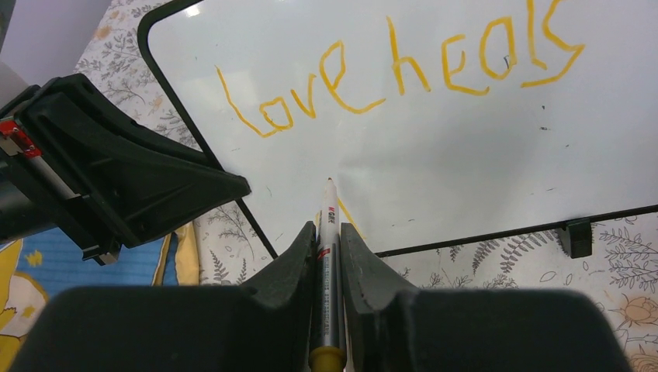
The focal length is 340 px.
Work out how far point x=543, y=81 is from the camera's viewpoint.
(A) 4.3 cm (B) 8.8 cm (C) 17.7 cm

(C)

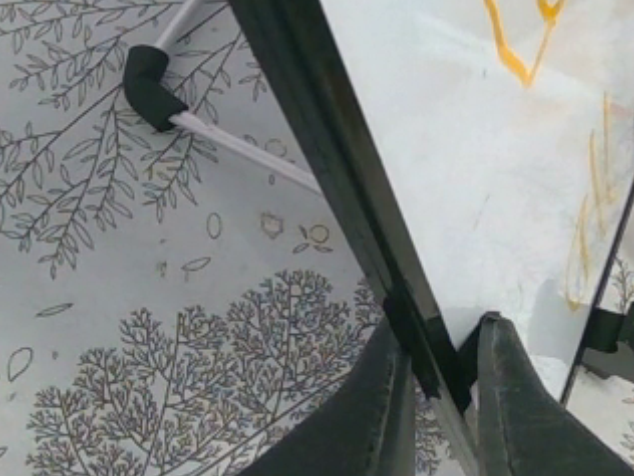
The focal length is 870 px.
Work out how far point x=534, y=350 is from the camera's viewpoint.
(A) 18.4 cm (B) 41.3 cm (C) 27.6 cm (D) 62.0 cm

(A)

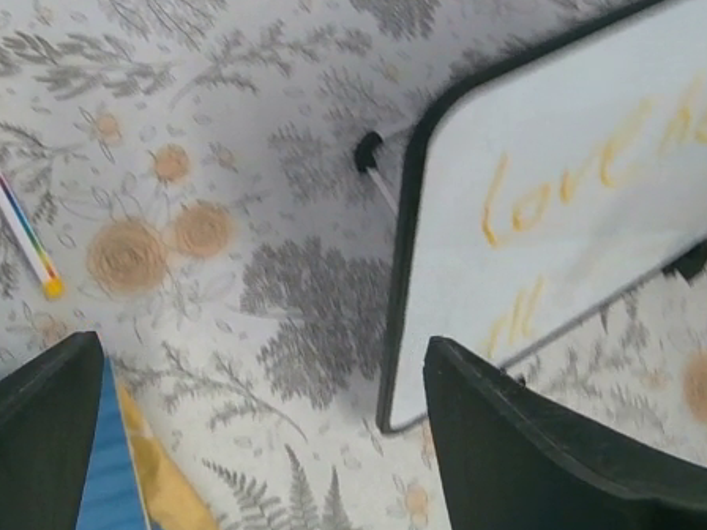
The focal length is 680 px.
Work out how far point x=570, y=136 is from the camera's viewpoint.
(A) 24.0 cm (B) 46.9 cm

(A)

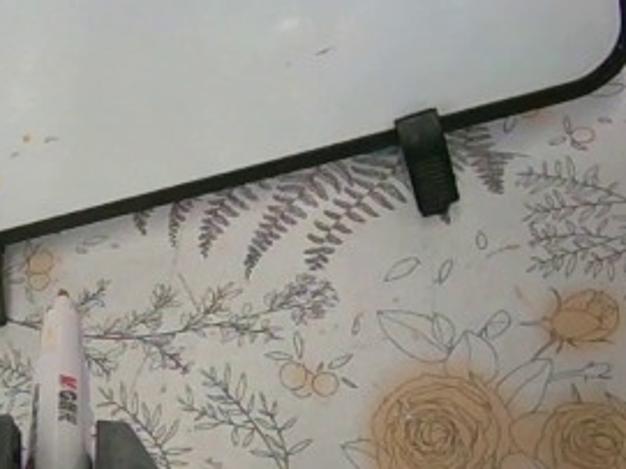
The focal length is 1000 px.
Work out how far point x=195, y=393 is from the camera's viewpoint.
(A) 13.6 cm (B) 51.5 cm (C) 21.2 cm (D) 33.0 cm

(D)

